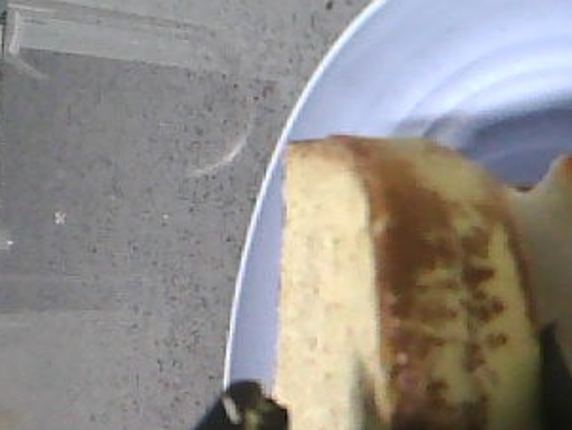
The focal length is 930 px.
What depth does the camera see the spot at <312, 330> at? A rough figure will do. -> About 5 in
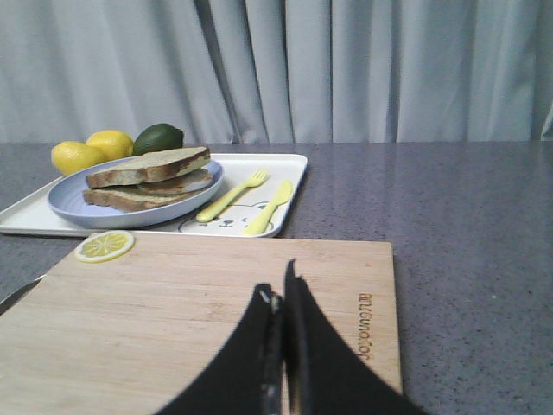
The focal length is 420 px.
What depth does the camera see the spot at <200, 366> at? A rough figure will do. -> About 12 in
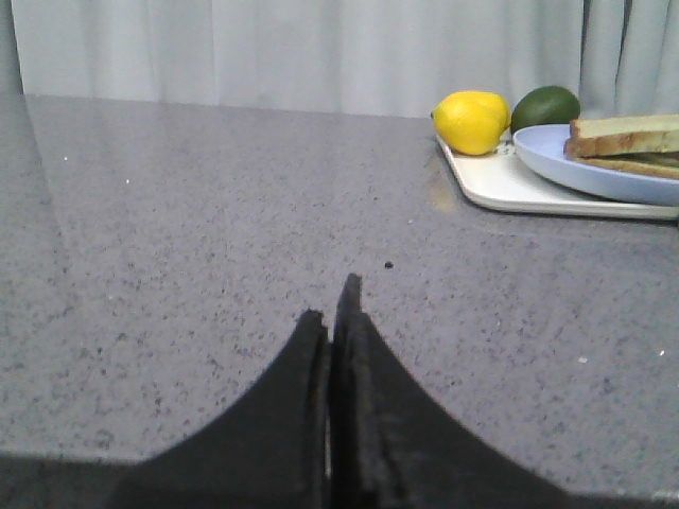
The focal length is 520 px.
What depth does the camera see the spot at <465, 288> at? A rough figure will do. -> About 13 in
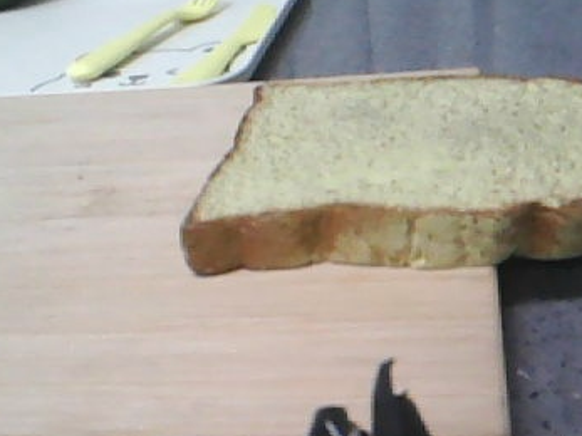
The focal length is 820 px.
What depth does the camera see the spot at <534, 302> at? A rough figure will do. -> About 10 in
